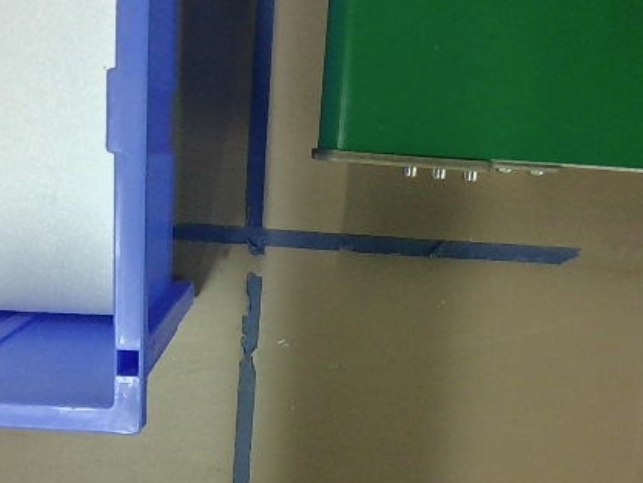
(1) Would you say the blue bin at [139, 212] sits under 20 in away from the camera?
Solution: yes
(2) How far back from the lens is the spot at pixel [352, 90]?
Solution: 12.7 in
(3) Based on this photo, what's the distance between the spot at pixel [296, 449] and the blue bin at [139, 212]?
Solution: 8.4 in
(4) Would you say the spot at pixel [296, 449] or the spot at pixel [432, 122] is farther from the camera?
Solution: the spot at pixel [296, 449]
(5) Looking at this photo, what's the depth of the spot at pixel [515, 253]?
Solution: 16.0 in
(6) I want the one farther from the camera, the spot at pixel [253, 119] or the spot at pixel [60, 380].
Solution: the spot at pixel [253, 119]
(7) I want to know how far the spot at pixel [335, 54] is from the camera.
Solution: 12.7 in
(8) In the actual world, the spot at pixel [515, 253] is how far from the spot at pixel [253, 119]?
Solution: 6.5 in
